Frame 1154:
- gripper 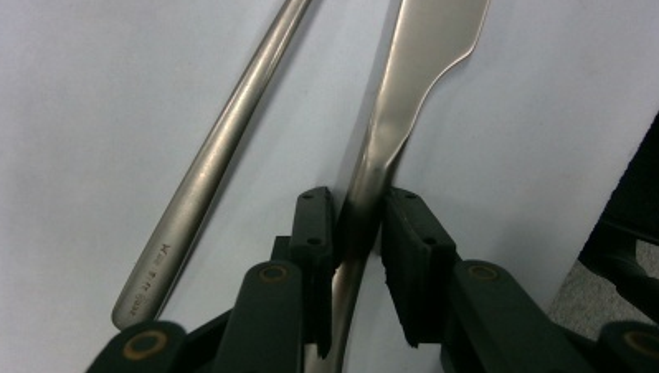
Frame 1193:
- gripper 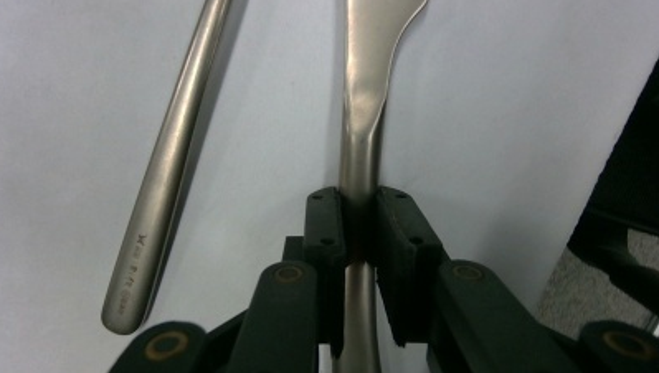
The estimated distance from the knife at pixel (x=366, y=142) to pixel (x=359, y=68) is 20 mm.
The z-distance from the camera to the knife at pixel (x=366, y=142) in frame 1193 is 97 mm.
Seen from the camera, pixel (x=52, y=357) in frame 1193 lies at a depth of 120 mm.
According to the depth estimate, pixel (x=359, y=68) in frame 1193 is 97 mm from the camera.
